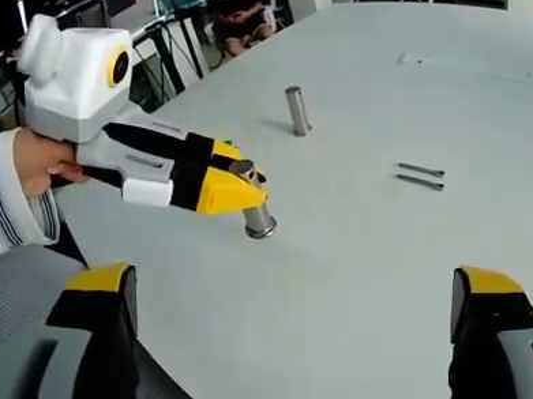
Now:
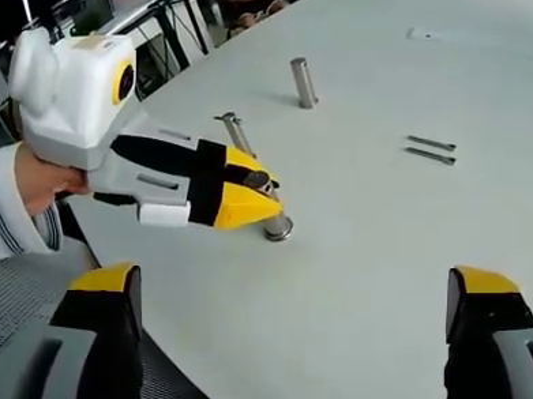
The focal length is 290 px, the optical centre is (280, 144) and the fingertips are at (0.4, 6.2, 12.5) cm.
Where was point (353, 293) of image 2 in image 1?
[347, 306]
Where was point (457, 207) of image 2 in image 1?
[446, 229]
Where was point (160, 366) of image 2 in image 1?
[153, 375]
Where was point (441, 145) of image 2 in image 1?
[430, 171]
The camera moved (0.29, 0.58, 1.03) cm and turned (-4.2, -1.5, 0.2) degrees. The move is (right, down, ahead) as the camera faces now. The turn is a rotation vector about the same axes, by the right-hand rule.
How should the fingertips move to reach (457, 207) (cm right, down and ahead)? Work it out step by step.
Match in image 1: (446, 229)
Lens distortion: too large to triangulate
Depth by eye ≈ 20.5 cm
Right of the camera ≈ 14.7 cm
Down from the camera ≈ 5.3 cm
Offset = (right, down, depth) - fingertips = (14.7, 5.3, 20.5) - (0.4, 6.2, 12.5) = (14.3, -0.9, 8.0) cm
Between the fingers? no
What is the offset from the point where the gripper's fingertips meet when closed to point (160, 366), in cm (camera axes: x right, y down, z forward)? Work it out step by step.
Match in image 1: (153, 375)
Lens distortion: too large to triangulate
Depth by eye ≈ 16.7 cm
Right of the camera ≈ -9.8 cm
Down from the camera ≈ 18.1 cm
Offset = (right, down, depth) - fingertips = (-9.8, 18.1, 16.7) - (0.4, 6.2, 12.5) = (-10.2, 11.9, 4.2) cm
Between the fingers? no
